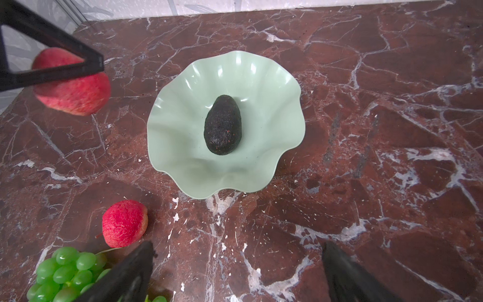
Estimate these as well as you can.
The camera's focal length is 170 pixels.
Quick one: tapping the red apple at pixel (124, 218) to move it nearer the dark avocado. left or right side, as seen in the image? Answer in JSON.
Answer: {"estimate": "left"}
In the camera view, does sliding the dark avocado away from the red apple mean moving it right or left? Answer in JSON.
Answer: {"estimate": "right"}
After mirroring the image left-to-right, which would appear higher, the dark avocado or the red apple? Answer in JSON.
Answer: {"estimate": "the dark avocado"}
